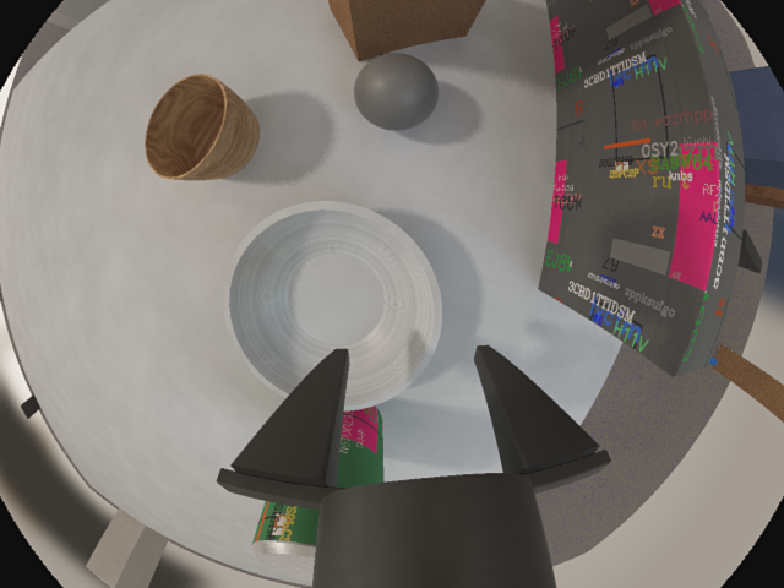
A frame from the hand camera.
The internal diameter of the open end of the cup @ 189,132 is 5.4 centimetres.
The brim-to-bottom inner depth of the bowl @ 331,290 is 3.1 centimetres.
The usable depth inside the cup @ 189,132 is 4.3 centimetres.
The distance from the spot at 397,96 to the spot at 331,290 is 11.3 centimetres.
